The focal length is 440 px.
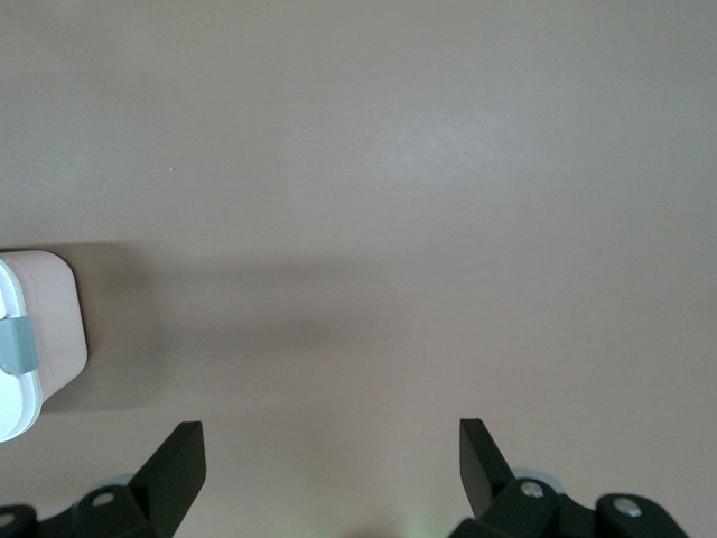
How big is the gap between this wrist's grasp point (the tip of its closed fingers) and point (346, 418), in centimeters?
51.5

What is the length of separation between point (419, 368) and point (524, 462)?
8.78 inches

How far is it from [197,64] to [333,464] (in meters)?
0.61

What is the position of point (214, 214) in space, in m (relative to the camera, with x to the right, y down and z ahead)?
(-0.205, -0.078, 0.604)

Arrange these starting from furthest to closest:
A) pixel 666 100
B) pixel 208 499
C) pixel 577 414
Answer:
1. pixel 208 499
2. pixel 577 414
3. pixel 666 100

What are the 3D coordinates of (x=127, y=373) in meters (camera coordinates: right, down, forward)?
(-0.353, 0.155, 0.650)

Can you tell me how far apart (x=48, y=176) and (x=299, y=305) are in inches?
15.53

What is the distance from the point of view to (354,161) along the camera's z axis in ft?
1.92

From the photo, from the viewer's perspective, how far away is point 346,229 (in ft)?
1.98

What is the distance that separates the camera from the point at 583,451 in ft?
2.13

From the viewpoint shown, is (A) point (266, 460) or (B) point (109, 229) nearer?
(B) point (109, 229)

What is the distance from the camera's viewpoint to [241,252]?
61.3 cm

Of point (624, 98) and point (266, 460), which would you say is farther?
point (266, 460)

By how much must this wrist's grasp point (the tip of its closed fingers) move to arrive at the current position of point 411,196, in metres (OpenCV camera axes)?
(0.080, -0.161, 0.429)

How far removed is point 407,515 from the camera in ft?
2.23

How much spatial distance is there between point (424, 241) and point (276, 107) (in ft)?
0.88

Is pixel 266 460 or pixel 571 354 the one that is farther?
pixel 266 460

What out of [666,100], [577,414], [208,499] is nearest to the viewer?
[666,100]

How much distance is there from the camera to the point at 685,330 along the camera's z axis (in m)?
0.61

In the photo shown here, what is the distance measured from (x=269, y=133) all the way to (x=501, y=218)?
13.20 inches

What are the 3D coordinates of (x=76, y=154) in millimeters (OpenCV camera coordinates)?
(-394, -162, 595)

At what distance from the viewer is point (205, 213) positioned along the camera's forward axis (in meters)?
0.60

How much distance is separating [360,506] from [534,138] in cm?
60.2

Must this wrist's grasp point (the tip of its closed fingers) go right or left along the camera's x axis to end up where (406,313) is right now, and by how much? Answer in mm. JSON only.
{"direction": "right", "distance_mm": 75}

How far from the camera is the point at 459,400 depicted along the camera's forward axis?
642mm

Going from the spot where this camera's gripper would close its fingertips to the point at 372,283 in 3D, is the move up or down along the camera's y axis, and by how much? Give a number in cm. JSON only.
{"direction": "up", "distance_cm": 4.3}

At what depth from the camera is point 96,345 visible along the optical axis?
2.111ft
